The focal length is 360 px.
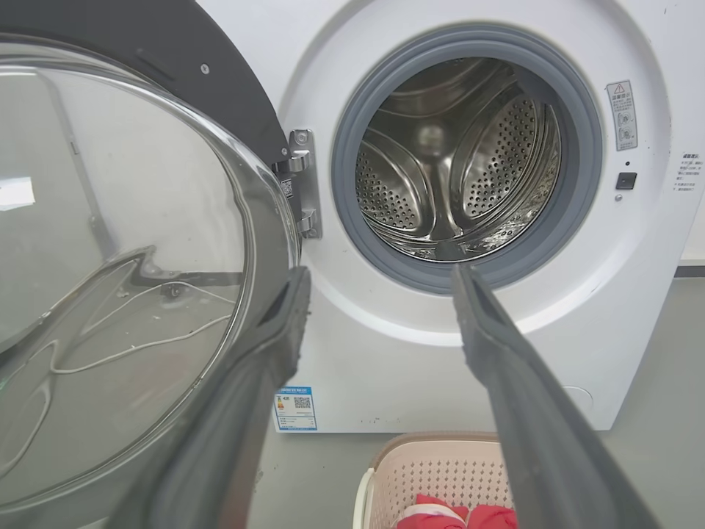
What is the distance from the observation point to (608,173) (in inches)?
16.48

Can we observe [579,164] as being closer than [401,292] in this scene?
Yes

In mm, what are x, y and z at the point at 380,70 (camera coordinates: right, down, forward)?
(31, -219, 397)

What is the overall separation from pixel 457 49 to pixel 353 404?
1.788 ft

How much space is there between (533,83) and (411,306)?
33.4 cm

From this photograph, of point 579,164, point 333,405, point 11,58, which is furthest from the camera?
point 333,405

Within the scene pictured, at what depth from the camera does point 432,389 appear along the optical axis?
59.1cm

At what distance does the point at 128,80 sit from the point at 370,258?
33.4cm

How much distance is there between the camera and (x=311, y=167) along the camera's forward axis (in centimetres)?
45.4

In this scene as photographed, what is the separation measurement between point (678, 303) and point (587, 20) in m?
0.981

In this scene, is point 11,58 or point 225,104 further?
point 225,104

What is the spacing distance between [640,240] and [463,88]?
1.470ft

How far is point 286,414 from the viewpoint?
0.648 m

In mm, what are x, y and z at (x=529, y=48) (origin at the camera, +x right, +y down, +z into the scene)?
(191, -235, 363)

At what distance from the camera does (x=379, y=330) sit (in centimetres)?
54.1

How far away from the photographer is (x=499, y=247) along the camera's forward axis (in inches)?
20.55

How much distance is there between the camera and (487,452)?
50.2cm

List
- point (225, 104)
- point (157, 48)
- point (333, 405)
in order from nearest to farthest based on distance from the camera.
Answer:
point (157, 48) < point (225, 104) < point (333, 405)

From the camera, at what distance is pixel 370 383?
59.7 centimetres

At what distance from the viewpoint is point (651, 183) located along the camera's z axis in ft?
1.349

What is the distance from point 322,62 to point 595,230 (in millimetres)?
409

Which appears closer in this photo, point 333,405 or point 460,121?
point 333,405

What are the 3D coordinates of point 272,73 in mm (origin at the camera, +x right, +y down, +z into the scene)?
(-87, -207, 393)
